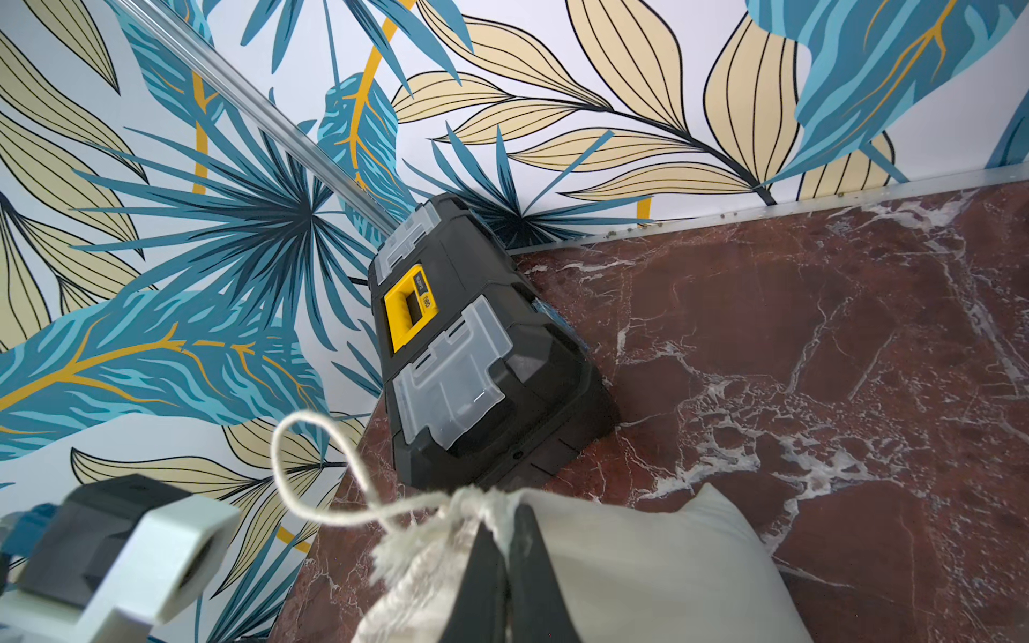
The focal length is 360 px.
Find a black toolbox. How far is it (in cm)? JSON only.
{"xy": [498, 398], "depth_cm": 30.8}
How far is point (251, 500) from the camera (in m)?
0.616
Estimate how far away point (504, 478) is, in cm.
36.1
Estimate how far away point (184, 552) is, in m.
0.129
